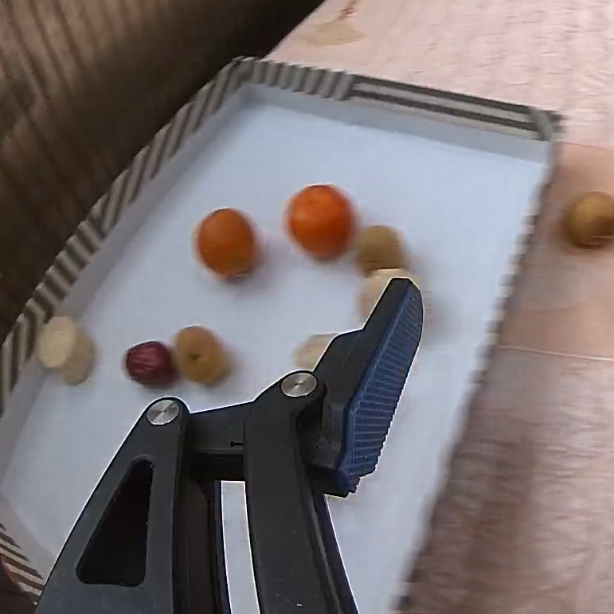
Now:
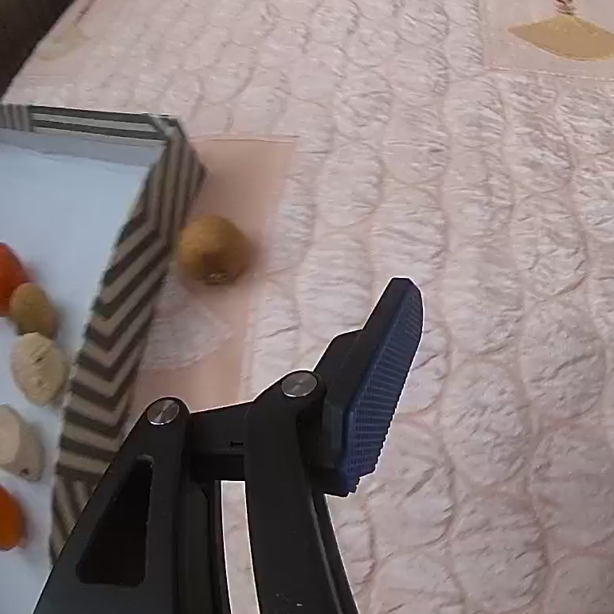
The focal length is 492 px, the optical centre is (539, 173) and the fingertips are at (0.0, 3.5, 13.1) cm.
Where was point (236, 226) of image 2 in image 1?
out of view
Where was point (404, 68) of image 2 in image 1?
out of view
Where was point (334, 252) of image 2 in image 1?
out of view
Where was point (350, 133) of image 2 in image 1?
out of view
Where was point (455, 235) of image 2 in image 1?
out of view
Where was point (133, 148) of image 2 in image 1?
[489, 133]
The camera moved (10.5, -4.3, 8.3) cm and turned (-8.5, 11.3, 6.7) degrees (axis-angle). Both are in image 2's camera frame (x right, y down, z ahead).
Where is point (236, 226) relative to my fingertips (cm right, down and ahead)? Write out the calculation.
In image 1: out of view, so can't triangulate
Depth by eye ≈ 17.6 cm
Right of the camera ≈ -12.6 cm
Down from the camera ≈ 2.2 cm
Offset = (right, down, depth) - fingertips = (-12.6, 2.2, 17.6) - (0.0, 3.5, 13.1) = (-12.6, -1.3, 4.5) cm
Would closing now pinch that exact spot? no
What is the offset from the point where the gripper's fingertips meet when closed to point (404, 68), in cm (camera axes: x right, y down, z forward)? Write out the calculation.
In image 1: out of view, so can't triangulate
Depth by eye ≈ 24.2 cm
Right of the camera ≈ -6.9 cm
Down from the camera ≈ -5.4 cm
Offset = (right, down, depth) - fingertips = (-6.9, -5.4, 24.2) - (0.0, 3.5, 13.1) = (-6.9, -8.9, 11.1) cm
Would closing now pinch that exact spot? no
